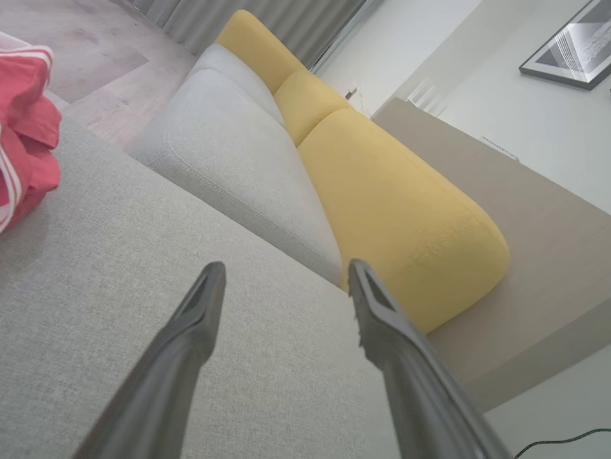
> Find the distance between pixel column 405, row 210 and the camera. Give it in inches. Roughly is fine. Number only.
34
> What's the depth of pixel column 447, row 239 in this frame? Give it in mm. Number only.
763
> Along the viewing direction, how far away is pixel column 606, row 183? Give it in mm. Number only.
1093
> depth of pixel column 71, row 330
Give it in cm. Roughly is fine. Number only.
19
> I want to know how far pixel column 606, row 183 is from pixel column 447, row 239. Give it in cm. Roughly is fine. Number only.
79
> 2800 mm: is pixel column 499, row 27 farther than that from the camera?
No.
